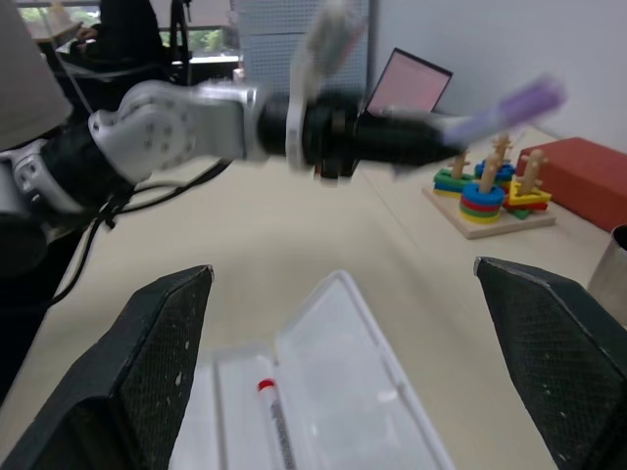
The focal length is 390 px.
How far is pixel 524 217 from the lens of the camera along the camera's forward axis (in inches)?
19.77

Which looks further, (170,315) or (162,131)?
(162,131)

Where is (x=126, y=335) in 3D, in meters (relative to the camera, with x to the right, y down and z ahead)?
(-0.031, 0.017, 0.065)

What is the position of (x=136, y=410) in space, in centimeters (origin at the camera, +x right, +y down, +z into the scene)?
(-2.7, 2.8, 6.1)

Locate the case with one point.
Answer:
[342, 386]

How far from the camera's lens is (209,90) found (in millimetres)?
288

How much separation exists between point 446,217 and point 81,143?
17.28 inches

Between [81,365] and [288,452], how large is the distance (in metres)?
0.251

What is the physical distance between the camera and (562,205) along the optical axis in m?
0.559

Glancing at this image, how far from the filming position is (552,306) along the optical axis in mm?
71

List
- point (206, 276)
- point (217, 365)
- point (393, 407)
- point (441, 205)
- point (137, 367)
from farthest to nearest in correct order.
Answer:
point (441, 205), point (217, 365), point (393, 407), point (206, 276), point (137, 367)

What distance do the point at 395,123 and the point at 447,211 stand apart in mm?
285

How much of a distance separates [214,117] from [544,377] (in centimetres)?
26.7

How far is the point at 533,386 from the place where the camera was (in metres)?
0.077

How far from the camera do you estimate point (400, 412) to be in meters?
0.221

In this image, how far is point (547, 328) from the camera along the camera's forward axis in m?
0.072

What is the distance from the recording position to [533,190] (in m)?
0.514

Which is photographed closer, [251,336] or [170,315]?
[170,315]
